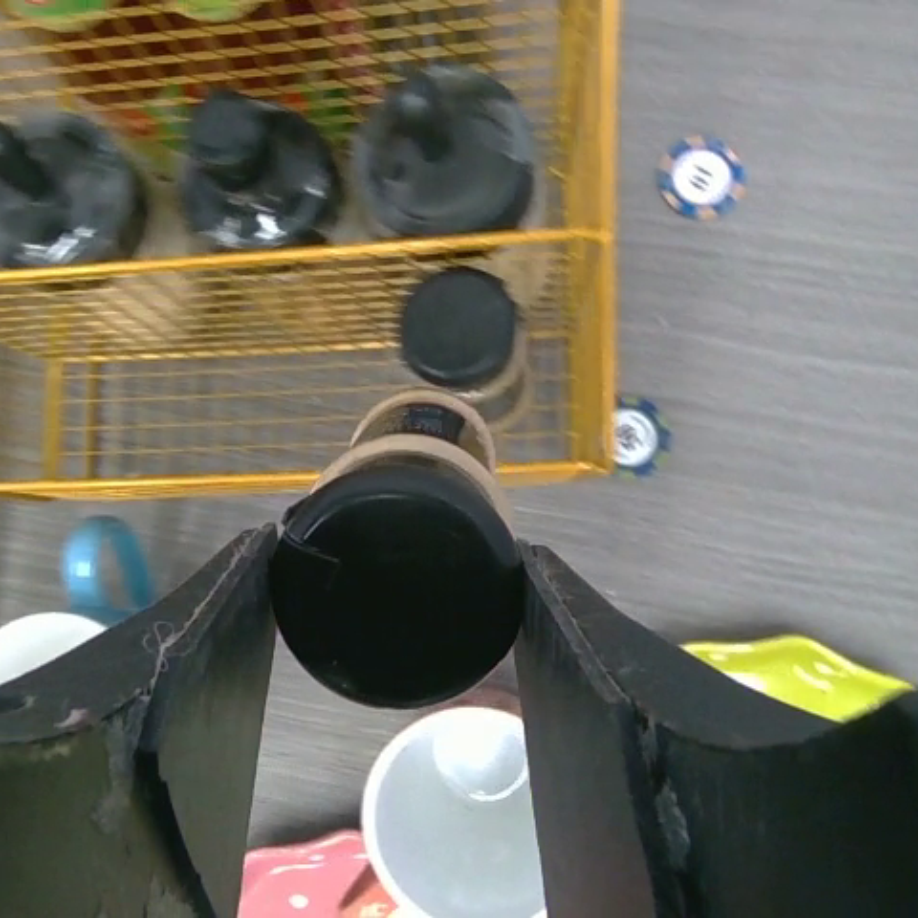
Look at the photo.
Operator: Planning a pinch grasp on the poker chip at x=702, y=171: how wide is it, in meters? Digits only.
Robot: 0.041
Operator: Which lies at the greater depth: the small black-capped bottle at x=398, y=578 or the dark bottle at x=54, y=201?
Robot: dark bottle
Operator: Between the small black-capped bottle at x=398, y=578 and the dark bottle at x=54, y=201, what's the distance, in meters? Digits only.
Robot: 0.230
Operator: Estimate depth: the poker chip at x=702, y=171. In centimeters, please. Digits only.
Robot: 41.0
